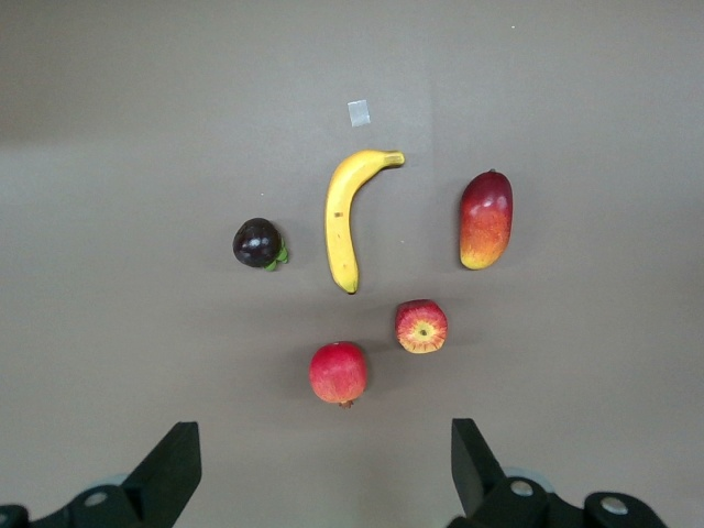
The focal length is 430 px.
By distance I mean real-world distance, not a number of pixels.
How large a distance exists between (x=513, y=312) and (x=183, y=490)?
520 millimetres

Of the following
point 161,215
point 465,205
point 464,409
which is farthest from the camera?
point 464,409

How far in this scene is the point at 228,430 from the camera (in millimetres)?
623

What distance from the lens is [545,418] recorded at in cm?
60.6

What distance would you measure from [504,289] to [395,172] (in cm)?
21.6

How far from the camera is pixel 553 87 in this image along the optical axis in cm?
53.0

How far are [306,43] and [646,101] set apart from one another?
43.2 cm

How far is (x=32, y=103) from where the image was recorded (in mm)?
549

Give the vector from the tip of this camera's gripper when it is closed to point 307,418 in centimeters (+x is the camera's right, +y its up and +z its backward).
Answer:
(-5.9, -15.5, -45.2)

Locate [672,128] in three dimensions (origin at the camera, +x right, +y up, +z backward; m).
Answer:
(0.401, 0.178, -0.534)

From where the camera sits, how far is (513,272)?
571 mm

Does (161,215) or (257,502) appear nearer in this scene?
(161,215)

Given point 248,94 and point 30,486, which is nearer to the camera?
point 248,94

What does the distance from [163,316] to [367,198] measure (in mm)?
328

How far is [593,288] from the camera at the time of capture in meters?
0.572

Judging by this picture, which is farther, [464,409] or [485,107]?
[464,409]

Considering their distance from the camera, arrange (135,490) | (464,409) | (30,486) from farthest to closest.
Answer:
(30,486)
(464,409)
(135,490)

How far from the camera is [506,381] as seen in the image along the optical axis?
1.964 ft

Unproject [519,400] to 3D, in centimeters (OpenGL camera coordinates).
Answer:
(23.3, -18.8, -60.3)

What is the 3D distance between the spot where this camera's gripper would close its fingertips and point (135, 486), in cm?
7.0

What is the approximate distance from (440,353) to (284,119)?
377 millimetres

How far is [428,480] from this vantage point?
62.8cm

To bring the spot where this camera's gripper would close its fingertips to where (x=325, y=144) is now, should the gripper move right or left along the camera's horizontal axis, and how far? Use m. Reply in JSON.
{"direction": "left", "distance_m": 0.029}

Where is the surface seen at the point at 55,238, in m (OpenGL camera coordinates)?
(-0.411, 0.042, -0.579)

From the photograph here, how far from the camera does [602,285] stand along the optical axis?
0.571 meters

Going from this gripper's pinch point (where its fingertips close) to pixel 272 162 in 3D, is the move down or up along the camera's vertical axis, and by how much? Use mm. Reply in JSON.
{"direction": "up", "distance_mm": 201}

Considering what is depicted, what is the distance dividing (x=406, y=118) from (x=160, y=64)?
1.051 ft
